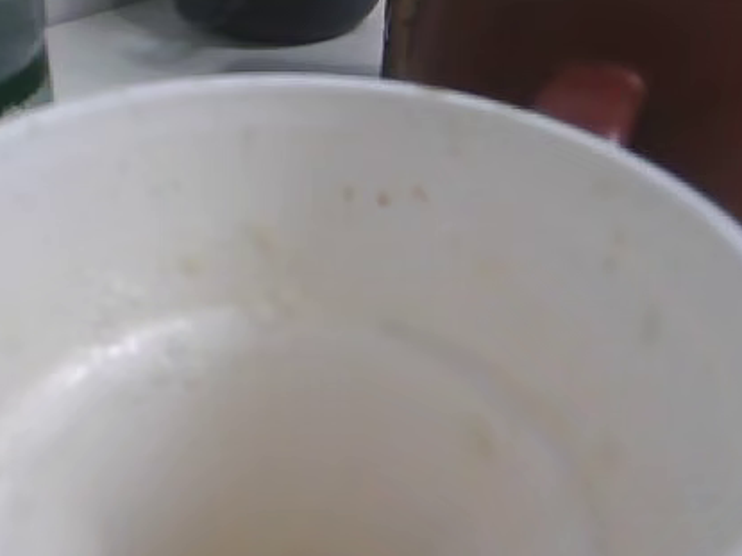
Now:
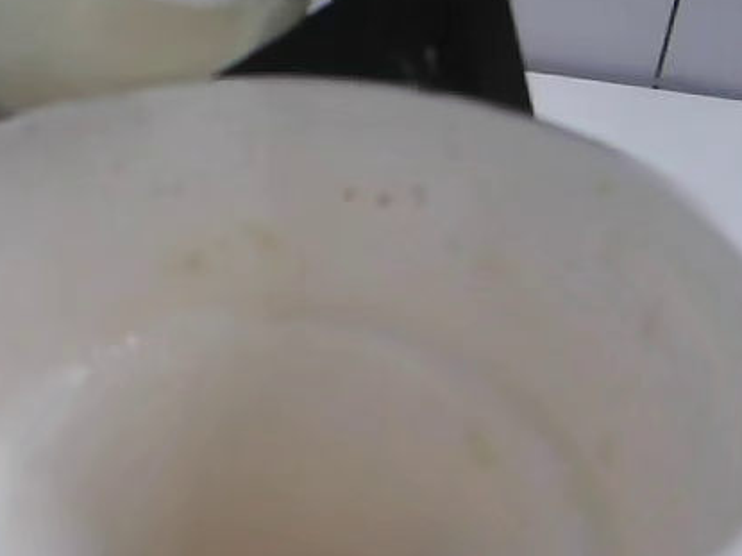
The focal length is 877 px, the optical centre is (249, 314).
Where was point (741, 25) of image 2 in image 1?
out of view
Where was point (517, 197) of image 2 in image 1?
moved
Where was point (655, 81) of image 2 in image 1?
out of view
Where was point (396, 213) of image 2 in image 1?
moved
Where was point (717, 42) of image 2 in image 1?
out of view
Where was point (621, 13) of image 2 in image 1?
out of view
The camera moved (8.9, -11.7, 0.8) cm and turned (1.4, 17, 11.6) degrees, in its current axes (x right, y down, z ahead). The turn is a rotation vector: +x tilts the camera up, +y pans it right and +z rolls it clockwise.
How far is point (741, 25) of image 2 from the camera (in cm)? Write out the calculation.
Same point in image 1: out of view, so can't triangulate
Depth by eye ≈ 55.0 cm
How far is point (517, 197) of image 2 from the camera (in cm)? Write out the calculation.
Same point in image 1: it moved, so can't triangulate
Depth by eye ≈ 9.5 cm
